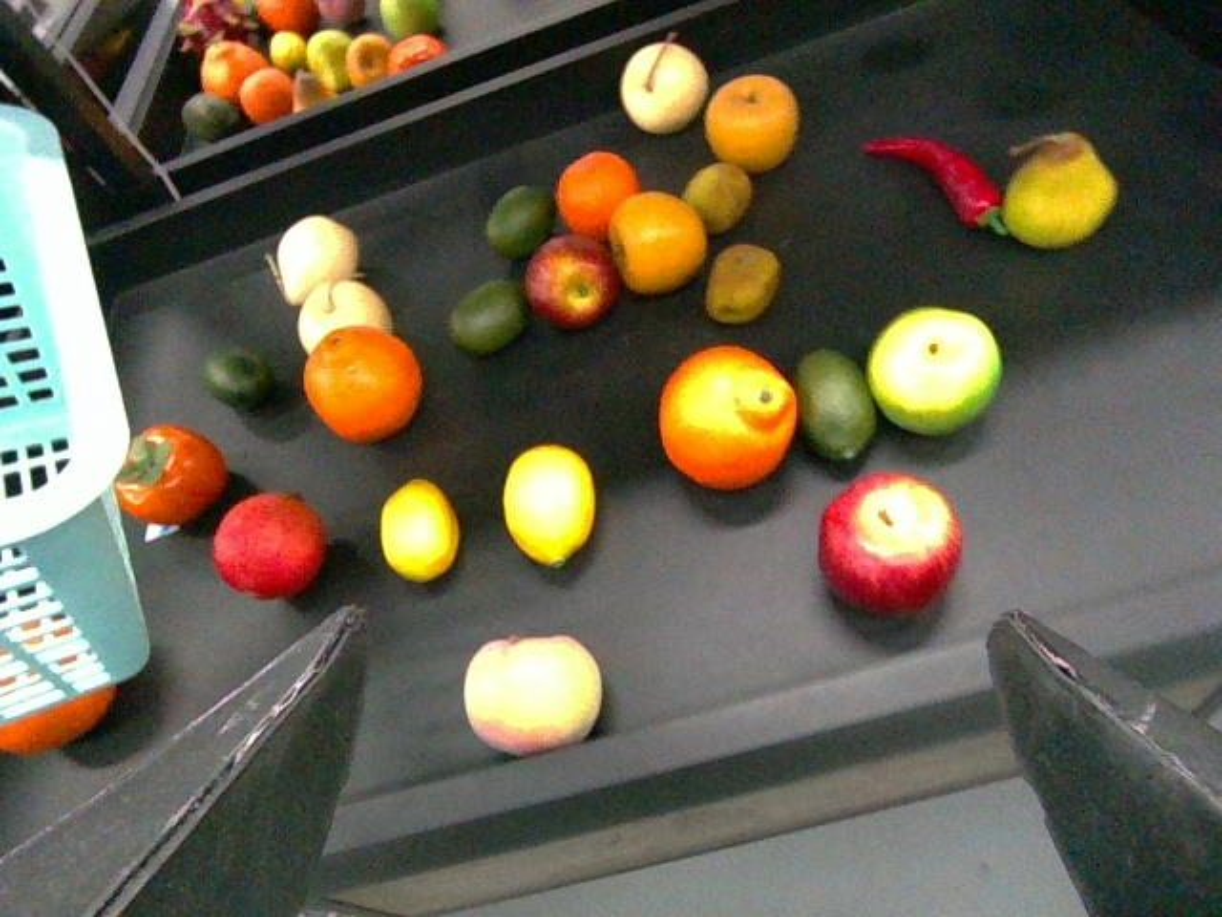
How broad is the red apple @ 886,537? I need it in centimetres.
approx. 7.7cm
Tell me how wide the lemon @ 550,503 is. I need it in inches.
approx. 2.6in
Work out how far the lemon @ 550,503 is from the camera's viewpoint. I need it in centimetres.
approx. 52.5cm
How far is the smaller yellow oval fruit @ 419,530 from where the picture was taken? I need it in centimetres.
approx. 55.4cm
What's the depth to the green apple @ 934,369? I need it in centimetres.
approx. 49.0cm
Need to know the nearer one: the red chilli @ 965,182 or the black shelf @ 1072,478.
the black shelf
